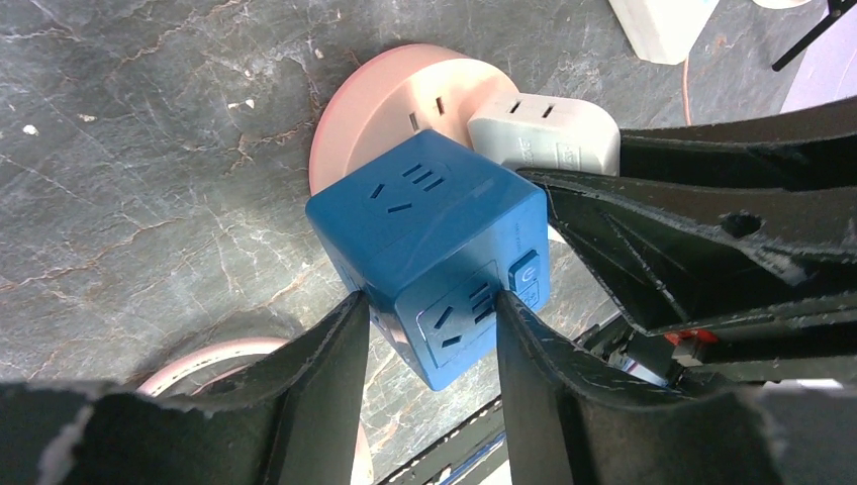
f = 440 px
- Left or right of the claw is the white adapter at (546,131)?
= right
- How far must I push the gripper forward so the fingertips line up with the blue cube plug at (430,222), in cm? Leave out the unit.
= 0.7
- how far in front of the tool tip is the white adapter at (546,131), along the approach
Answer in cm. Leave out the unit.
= 4.2
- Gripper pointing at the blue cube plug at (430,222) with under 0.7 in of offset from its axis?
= No.
